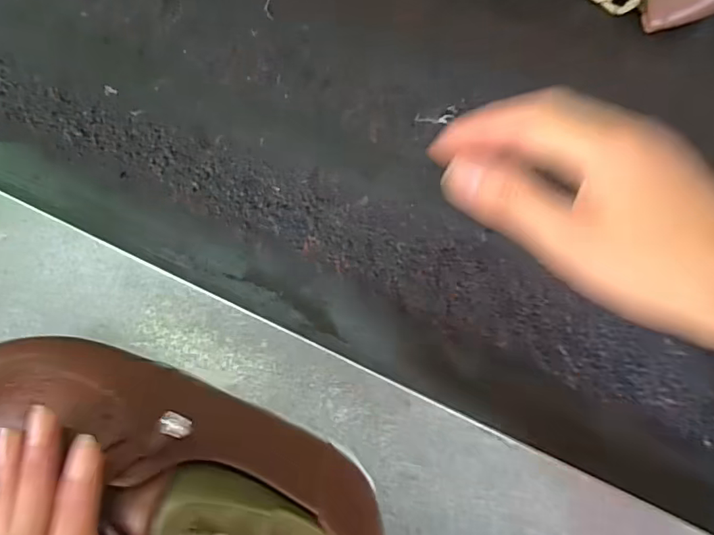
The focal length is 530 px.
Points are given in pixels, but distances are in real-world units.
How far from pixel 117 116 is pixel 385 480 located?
0.360 metres

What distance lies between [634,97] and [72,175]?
0.501 metres

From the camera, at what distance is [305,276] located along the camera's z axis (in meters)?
0.411

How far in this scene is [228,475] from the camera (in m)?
0.253

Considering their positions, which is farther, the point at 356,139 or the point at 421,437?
the point at 356,139

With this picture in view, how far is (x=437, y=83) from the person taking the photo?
0.492m

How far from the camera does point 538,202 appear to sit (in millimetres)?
281

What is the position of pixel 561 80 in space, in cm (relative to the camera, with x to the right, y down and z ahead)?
(18.2, -17.4, 50.9)

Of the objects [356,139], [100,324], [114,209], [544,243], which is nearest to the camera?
[544,243]

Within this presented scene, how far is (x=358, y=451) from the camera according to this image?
0.340 m

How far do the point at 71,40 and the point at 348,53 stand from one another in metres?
0.273

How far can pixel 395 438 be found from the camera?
1.141ft

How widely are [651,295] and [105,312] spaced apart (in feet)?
1.023

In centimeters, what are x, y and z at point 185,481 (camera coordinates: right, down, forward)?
(-7.8, 9.5, 23.7)

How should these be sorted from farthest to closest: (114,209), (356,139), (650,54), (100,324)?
1. (650,54)
2. (356,139)
3. (114,209)
4. (100,324)

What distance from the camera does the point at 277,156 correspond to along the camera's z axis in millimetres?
441

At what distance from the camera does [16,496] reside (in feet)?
0.758

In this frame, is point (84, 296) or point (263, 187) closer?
point (84, 296)

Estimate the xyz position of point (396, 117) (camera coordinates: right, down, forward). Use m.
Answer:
(0.032, -0.135, 0.469)

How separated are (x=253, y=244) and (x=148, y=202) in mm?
96

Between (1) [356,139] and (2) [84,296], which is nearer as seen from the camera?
(2) [84,296]

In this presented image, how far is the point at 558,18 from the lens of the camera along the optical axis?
53.7 cm

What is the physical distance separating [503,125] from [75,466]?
10.99 inches
